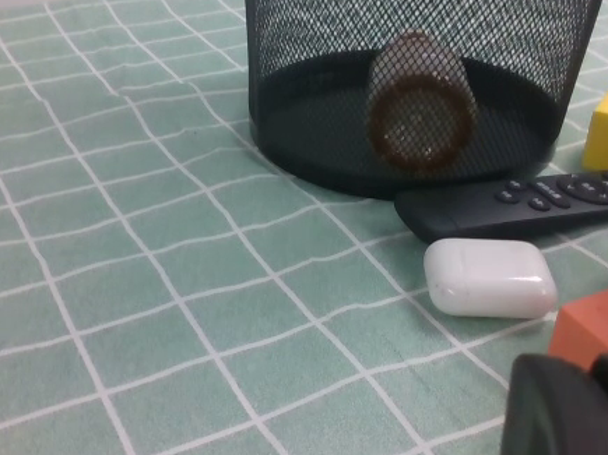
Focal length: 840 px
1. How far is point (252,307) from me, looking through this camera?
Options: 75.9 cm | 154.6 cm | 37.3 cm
37.3 cm
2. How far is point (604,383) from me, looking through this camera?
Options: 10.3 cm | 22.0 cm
10.3 cm
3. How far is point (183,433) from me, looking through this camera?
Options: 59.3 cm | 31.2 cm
31.2 cm
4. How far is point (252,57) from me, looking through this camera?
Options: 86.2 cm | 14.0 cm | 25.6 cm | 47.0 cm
47.0 cm
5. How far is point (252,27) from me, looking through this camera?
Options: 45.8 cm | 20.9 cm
45.8 cm
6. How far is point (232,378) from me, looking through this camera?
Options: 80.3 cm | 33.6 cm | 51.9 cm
33.6 cm
